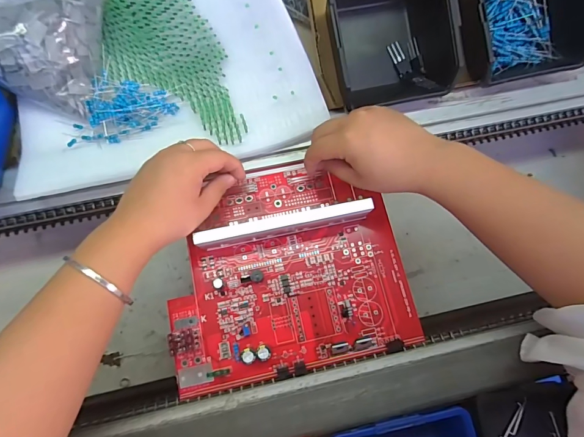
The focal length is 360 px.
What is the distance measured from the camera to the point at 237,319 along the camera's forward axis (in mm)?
338

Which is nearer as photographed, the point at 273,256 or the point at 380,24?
the point at 273,256

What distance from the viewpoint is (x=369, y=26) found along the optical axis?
399 millimetres

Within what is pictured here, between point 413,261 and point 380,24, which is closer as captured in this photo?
point 380,24

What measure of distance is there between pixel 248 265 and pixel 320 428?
0.500 feet

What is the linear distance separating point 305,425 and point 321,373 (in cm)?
4.3

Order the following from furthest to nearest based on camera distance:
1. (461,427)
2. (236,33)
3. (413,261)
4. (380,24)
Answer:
(413,261)
(380,24)
(236,33)
(461,427)

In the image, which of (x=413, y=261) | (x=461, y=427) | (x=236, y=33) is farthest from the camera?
(x=413, y=261)

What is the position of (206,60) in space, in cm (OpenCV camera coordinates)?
(-8.7, -16.1, 37.2)

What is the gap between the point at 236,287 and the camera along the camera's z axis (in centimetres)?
34.5

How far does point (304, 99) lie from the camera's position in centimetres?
35.9

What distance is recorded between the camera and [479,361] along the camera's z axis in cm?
32.9

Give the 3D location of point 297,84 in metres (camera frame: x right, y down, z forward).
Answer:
(0.005, -0.131, 0.358)

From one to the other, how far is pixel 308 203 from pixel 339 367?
15.7 centimetres

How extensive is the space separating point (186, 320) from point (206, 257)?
60mm

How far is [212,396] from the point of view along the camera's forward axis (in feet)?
1.058

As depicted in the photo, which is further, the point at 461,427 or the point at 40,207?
the point at 40,207

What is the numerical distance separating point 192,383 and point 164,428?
1.55 inches

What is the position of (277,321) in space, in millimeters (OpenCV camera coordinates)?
(-14, 96, 339)

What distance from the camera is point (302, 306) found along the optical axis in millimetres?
342

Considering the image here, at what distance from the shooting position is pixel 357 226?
36.3 centimetres

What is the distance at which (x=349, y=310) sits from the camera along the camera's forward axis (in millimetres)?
338

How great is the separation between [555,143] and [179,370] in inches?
21.94
